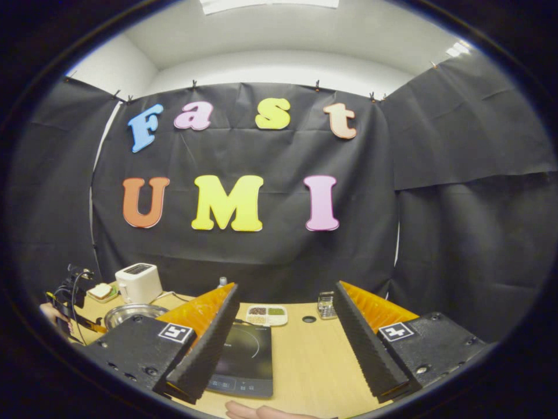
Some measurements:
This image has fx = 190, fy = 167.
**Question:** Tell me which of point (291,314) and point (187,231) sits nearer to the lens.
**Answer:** point (291,314)

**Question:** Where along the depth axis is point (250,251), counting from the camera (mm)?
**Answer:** 904

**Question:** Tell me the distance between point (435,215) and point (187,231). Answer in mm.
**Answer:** 1219

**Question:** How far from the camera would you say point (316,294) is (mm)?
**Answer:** 881

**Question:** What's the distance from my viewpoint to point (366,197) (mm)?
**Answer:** 939

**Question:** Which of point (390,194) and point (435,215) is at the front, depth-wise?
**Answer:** point (435,215)

